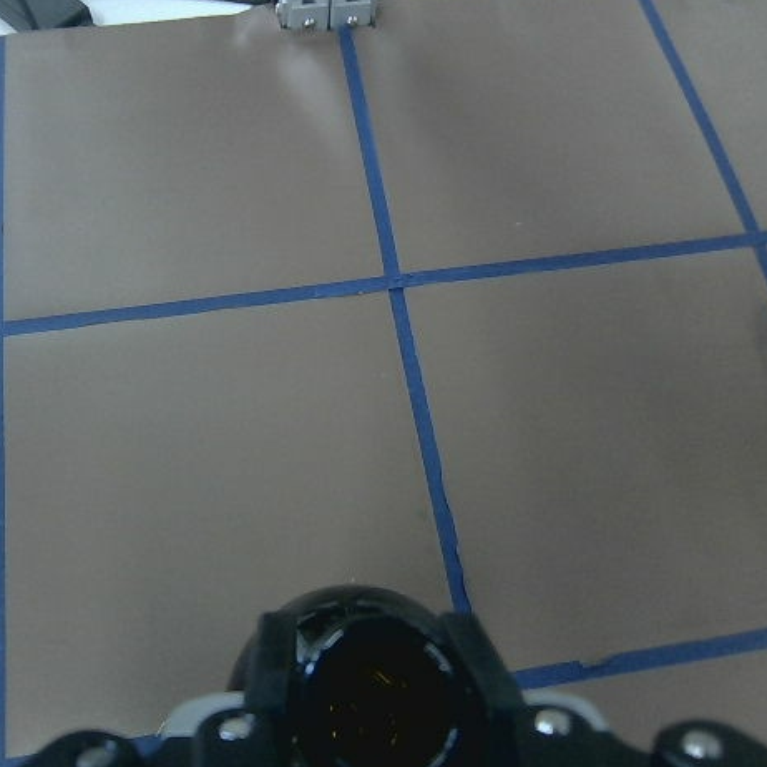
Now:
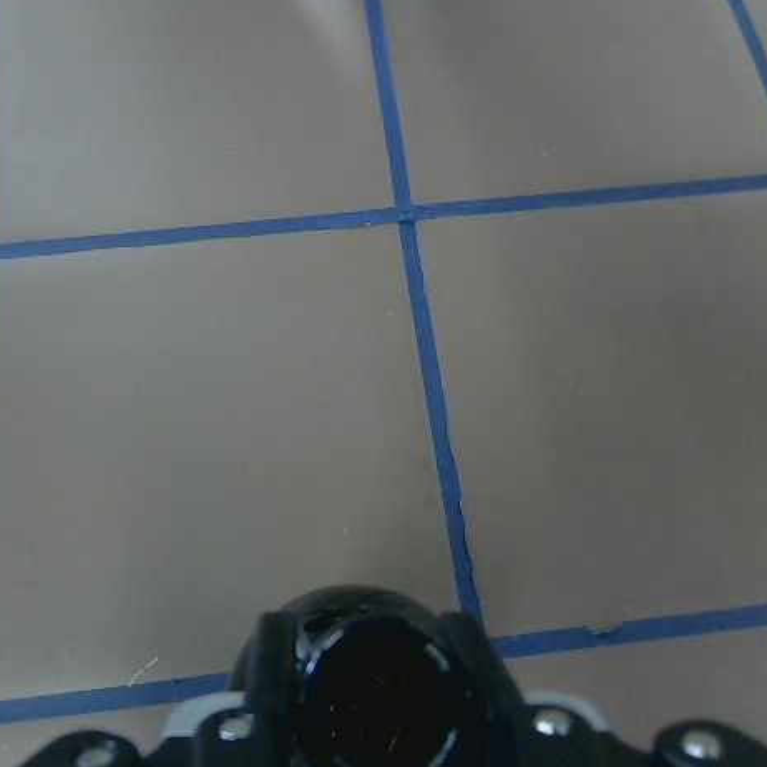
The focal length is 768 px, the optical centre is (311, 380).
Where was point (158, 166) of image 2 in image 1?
[165, 244]
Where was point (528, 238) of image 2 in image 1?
[507, 301]
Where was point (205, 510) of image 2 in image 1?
[221, 565]
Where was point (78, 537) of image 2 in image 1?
[103, 594]
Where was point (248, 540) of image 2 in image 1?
[262, 591]
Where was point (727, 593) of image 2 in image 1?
[705, 624]
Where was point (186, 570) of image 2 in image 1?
[206, 622]
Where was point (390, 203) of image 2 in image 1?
[380, 272]
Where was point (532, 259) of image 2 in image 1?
[511, 321]
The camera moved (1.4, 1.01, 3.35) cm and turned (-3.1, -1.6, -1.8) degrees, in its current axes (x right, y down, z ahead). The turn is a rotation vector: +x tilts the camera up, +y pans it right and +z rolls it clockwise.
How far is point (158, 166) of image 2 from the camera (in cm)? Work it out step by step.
In image 1: (165, 244)
Lens distortion: small
With the camera's turn undone = (165, 244) rotated by (3.1, 1.6, 1.8) degrees = (191, 197)
Parallax in x = 191 - 158 = 33 px
Pixels from centre = 191 - 311 = -120 px
Depth = (focal length * move right - pixels from centre * move ahead) / parallax = (768 * 1.4 - (-120) * 3.35) / 33 = (1075.2 - (-402)) / 33 = 1477.2 / 33 = 44.8 cm
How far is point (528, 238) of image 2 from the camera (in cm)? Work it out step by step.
In image 1: (507, 301)
Lens distortion: small
With the camera's turn undone = (507, 301) rotated by (3.1, 1.6, 1.8) degrees = (535, 265)
Parallax in y = 265 - 238 = 27 px
Pixels from centre = 265 - 380 = -115 px
Depth = (focal length * move down - pixels from centre * move ahead) / parallax = (768 * 1.01 - (-115) * 3.35) / 27 = (775.68 - (-385.25)) / 27 = 1160.93 / 27 = 43.0 cm
